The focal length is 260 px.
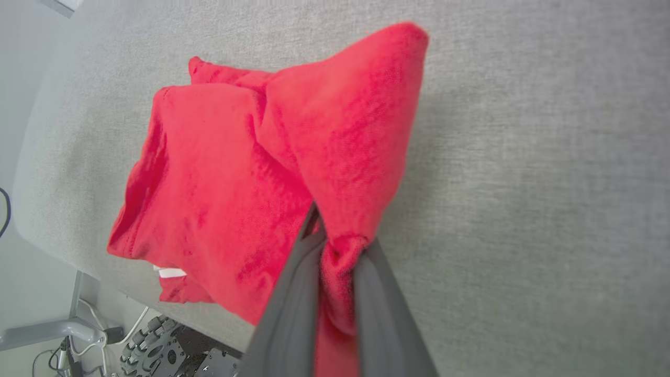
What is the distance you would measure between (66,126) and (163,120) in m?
0.274

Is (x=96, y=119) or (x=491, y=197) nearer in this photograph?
(x=491, y=197)

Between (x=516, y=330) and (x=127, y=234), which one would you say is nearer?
(x=516, y=330)

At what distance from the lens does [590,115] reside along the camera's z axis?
0.115 m

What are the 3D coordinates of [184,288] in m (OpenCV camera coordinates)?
(-0.113, 0.079, 0.191)

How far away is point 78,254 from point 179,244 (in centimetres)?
22.6

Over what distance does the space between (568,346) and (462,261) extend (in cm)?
5.8

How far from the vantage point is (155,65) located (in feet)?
0.854

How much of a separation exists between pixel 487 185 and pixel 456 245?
35 millimetres

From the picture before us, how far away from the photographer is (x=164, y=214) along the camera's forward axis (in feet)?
0.588

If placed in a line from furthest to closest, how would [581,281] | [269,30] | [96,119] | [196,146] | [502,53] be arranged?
1. [96,119]
2. [269,30]
3. [196,146]
4. [502,53]
5. [581,281]

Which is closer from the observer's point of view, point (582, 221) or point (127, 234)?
point (582, 221)

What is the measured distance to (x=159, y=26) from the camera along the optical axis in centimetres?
27.5

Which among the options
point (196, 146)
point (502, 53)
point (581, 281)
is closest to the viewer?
point (581, 281)

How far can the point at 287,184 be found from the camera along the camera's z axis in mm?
131

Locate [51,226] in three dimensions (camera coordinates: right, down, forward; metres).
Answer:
(-0.366, 0.056, 0.313)

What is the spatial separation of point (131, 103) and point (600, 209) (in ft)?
1.250

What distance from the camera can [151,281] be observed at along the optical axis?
8.95 inches

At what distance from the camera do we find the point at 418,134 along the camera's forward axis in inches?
5.64

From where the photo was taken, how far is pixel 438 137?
140 mm

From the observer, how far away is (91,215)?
0.274 m

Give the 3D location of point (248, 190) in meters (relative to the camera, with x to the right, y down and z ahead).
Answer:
(-0.047, 0.004, 0.139)

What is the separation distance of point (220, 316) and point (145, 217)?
0.311 feet
